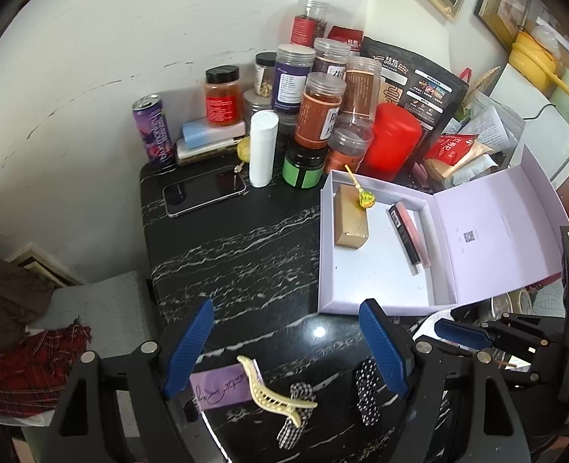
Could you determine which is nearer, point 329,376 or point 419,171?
point 329,376

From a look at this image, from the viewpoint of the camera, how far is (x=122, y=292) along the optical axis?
52.8 centimetres

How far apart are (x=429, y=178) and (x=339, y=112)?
0.967 feet

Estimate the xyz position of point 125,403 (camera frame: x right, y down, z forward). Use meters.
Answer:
(-0.415, 0.443, 0.367)

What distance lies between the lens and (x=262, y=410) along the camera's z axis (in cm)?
23.0

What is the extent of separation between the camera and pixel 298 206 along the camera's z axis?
39.5cm

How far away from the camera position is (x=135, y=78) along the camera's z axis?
0.27 m

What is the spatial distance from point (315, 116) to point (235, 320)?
0.31 metres

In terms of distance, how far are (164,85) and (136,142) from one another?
0.13 m

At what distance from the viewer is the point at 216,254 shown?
33.2 centimetres

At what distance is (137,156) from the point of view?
395 mm

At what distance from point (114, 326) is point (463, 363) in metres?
0.71

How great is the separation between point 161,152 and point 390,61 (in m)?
0.49

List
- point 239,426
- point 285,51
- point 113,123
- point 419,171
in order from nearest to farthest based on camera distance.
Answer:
point 239,426, point 285,51, point 113,123, point 419,171

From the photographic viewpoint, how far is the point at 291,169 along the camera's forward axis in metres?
0.38

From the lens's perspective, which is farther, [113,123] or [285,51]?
[113,123]

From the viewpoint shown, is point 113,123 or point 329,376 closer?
point 329,376

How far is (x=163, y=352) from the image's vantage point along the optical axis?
6.8 centimetres

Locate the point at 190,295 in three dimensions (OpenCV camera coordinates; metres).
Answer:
(-0.130, 0.089, 0.296)

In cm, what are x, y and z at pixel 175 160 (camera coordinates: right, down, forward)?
(-21.5, -14.1, 40.8)

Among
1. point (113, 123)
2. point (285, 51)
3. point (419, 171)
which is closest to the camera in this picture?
point (285, 51)

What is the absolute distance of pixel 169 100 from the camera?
339mm

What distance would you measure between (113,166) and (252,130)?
0.32 m
